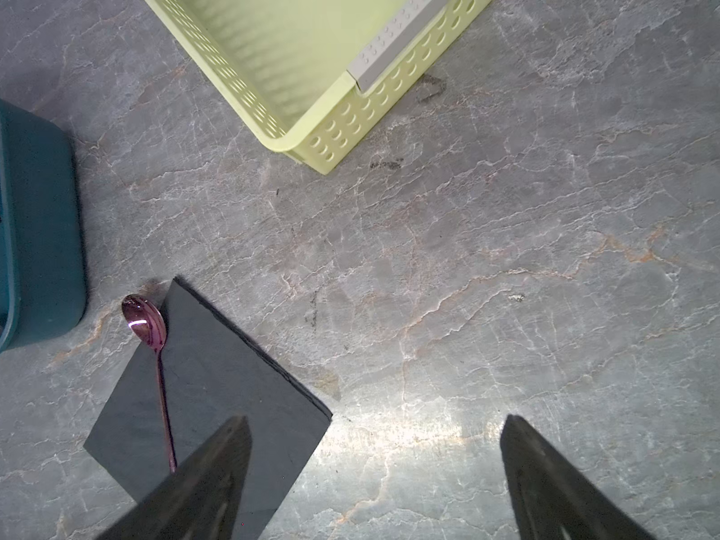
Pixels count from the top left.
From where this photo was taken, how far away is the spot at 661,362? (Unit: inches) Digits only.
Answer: 7.9
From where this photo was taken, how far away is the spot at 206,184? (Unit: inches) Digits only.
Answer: 11.9
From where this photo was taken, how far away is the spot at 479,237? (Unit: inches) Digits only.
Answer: 9.1
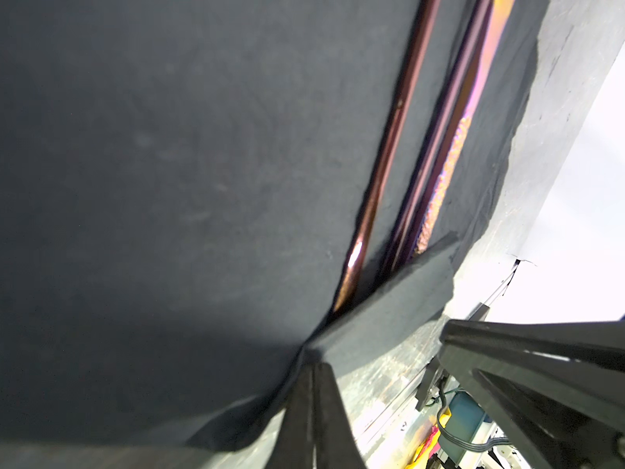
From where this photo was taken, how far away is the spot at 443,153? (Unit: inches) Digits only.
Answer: 3.8
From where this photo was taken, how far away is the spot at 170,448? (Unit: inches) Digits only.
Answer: 2.6
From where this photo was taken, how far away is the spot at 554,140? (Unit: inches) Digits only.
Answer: 11.1
